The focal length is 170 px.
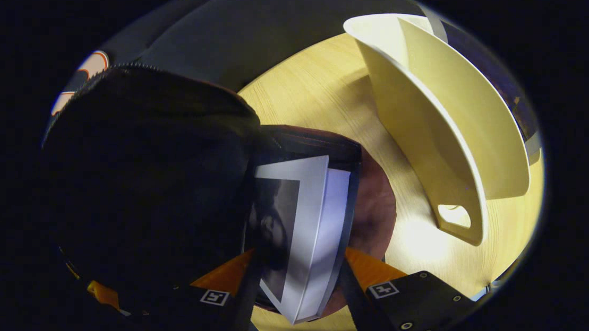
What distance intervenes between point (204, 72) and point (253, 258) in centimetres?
38.7

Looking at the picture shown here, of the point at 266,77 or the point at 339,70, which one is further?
the point at 266,77

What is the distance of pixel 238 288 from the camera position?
0.07 meters

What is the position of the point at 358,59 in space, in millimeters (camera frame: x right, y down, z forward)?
(134, -256, 272)

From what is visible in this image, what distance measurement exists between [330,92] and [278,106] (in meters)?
0.11

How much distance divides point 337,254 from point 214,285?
0.269 feet

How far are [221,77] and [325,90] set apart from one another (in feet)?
0.77

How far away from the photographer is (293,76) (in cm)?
33.2

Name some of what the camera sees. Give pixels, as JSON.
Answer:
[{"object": "pale bookshelf", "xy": [441, 127]}, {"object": "book", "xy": [300, 233]}]

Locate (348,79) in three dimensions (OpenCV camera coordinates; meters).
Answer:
(0.102, -0.187, 0.275)

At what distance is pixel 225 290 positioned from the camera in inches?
2.53

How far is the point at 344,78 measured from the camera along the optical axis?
0.28m

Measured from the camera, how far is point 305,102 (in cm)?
30.4

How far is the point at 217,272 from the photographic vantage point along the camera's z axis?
0.09m

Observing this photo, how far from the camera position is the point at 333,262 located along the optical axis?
0.10 m

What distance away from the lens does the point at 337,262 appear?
9.4 cm
